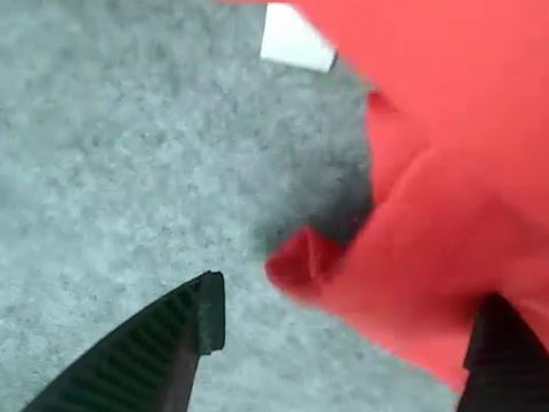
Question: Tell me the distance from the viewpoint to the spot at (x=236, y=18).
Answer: 100 millimeters.

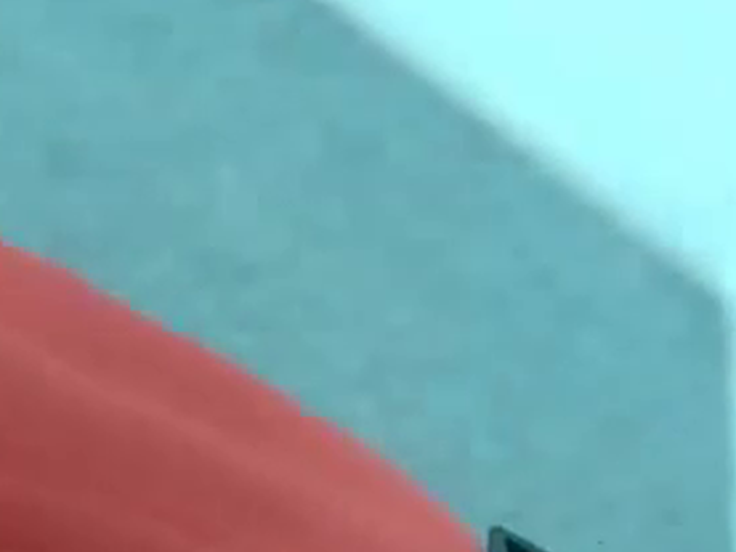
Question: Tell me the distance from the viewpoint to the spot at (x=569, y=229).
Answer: 584 millimeters.

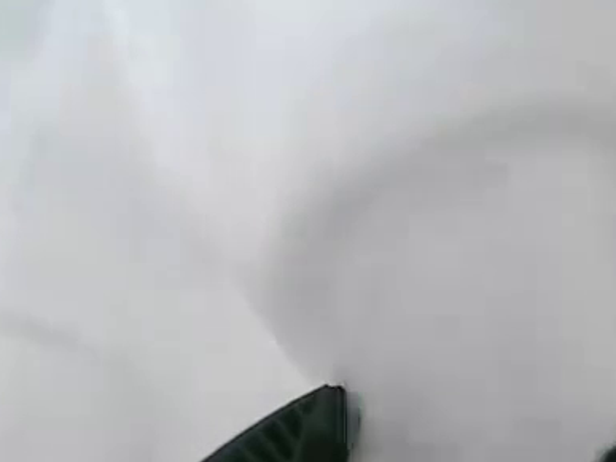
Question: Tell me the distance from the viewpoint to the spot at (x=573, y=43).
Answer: 144 millimeters.

